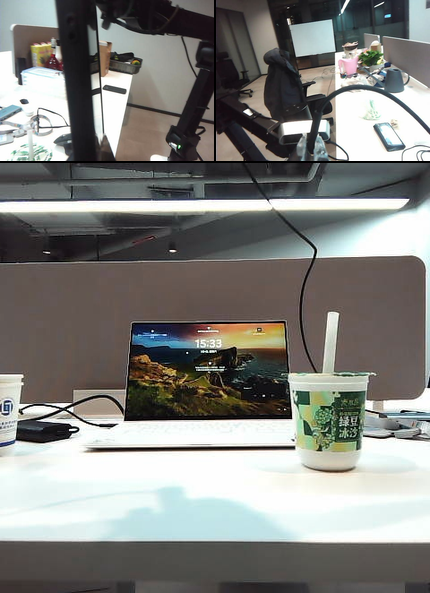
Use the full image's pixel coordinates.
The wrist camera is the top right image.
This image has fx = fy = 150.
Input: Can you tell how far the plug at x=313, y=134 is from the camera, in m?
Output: 0.101 metres
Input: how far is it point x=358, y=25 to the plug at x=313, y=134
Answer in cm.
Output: 435.3 centimetres
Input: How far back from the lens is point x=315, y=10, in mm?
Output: 4298 millimetres
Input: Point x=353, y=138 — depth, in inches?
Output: 30.2 inches
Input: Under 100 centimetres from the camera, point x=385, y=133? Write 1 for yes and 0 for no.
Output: 1
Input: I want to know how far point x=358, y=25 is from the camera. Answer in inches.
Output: 161.0 inches
